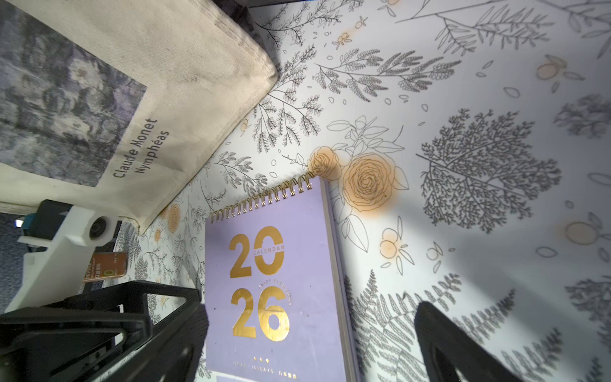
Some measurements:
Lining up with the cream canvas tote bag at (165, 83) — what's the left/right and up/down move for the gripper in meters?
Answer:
0.144 meters left and 0.084 meters up
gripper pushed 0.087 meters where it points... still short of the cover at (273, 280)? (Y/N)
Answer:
N
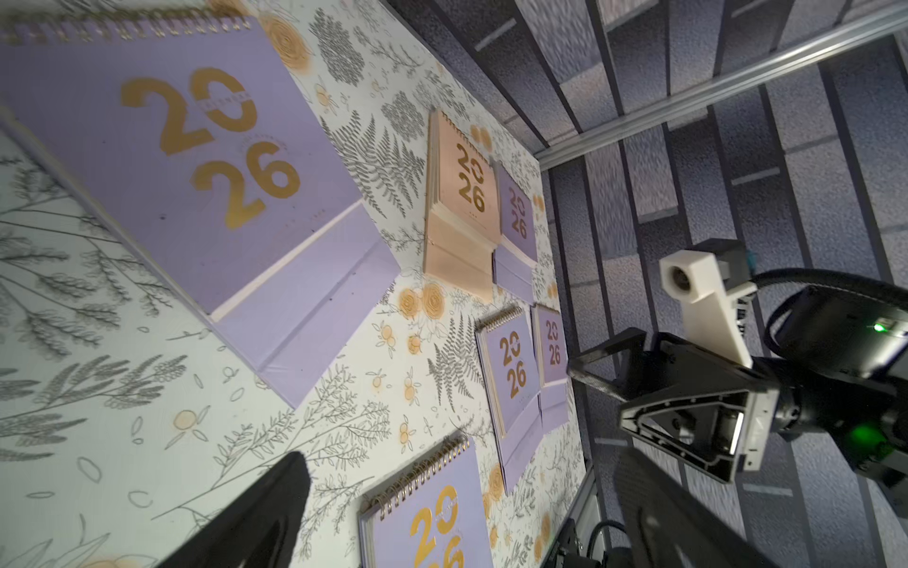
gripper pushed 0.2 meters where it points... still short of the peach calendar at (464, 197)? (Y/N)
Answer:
Y
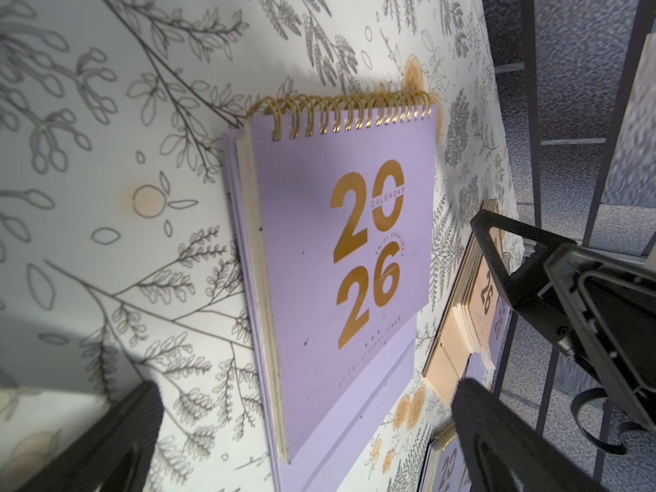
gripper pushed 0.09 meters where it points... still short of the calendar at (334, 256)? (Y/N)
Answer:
N
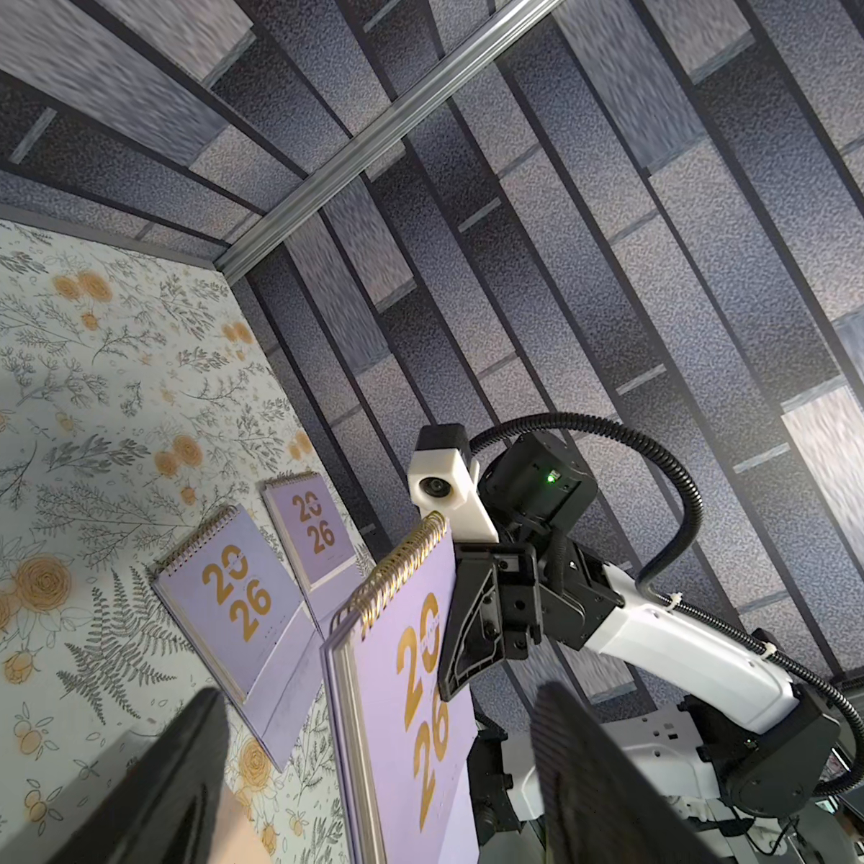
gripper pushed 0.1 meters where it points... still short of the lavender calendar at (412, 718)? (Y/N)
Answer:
N
